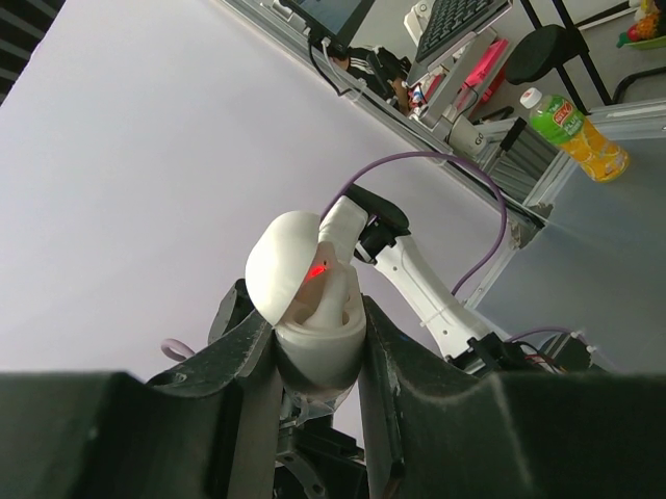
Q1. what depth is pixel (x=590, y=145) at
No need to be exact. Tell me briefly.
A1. Measured from the camera, pixel (x=590, y=145) is 68cm away.

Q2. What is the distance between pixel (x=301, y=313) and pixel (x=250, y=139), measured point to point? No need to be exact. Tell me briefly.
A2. distance from pixel (x=301, y=313) to pixel (x=250, y=139) is roughly 68cm

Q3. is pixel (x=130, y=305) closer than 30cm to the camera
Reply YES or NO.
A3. NO

